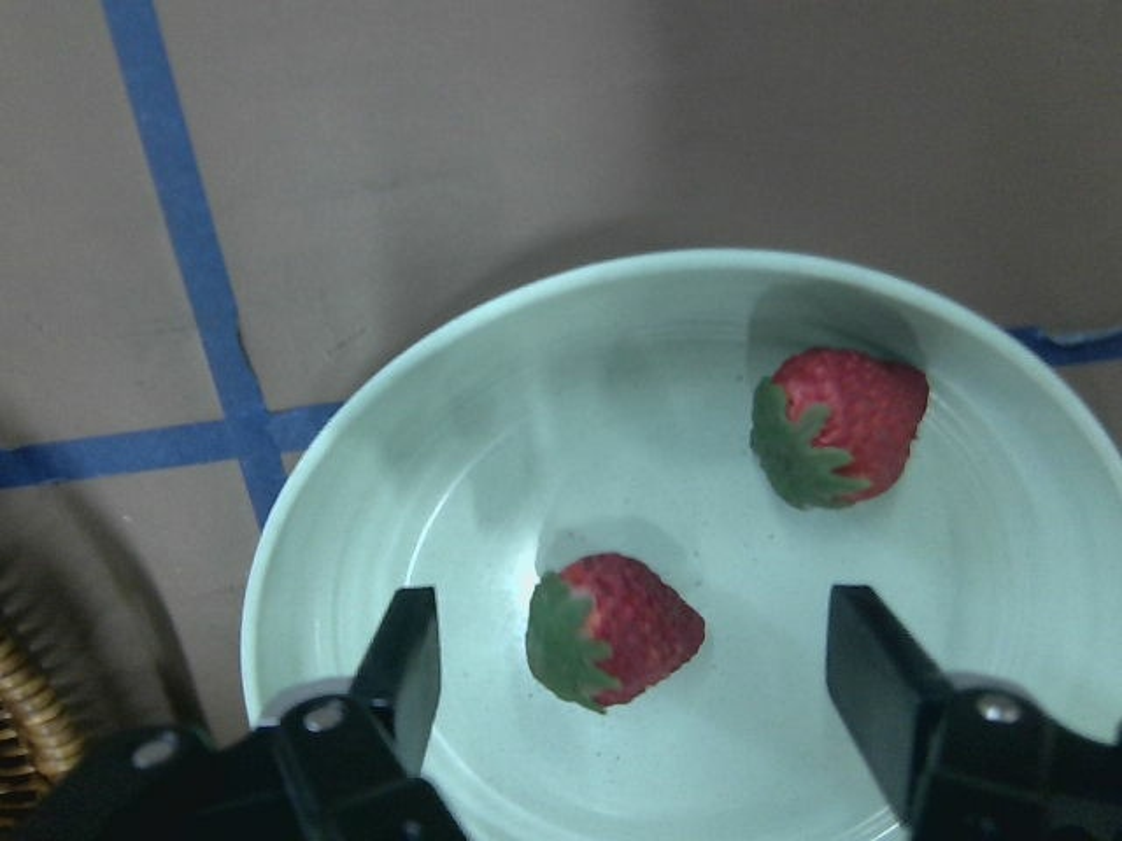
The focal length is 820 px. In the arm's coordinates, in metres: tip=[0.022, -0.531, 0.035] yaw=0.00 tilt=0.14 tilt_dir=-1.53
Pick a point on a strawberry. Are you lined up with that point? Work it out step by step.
Strawberry: pixel (609, 631)
Spot straight below the gripper: (630, 575)
Offset right in the image ≈ -0.005 m
Offset up in the image ≈ -0.008 m
Image right, in the arm's axes = (cos(yaw), sin(yaw)) = (cos(0.00), sin(0.00)) = (1.000, 0.000)
Image up, in the arm's axes = (-sin(yaw), cos(yaw)) = (0.000, 1.000)
Move = offset right × image right + offset up × image up = -0.005 × (1.000, 0.000) + (-0.008) × (0.000, 1.000) = (-0.005, -0.008) m
New position = tip + move = (0.022, -0.531) + (-0.005, -0.008) = (0.017, -0.539) m
Distance to move = √((-0.005)² + (-0.008)²) = 0.009 m
Lined up (within 0.02 m)? 0.009 < 0.02, so yes
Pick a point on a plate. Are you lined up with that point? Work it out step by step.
Plate: pixel (567, 421)
Spot straight below the gripper: (630, 575)
Offset right in the image ≈ -0.013 m
Offset up in the image ≈ 0.030 m
Image right, in the arm's axes = (cos(yaw), sin(yaw)) = (cos(0.00), sin(0.00)) = (1.000, 0.000)
Image up, in the arm's axes = (-sin(yaw), cos(yaw)) = (0.000, 1.000)
Move = offset right × image right + offset up × image up = -0.013 × (1.000, 0.000) + 0.030 × (0.000, 1.000) = (-0.013, 0.030) m
New position = tip + move = (0.022, -0.531) + (-0.013, 0.030) = (0.009, -0.501) m
Distance to move = √((-0.013)² + 0.030²) = 0.033 m
Lined up (within 0.02 m)? 0.033 ≥ 0.02, so no
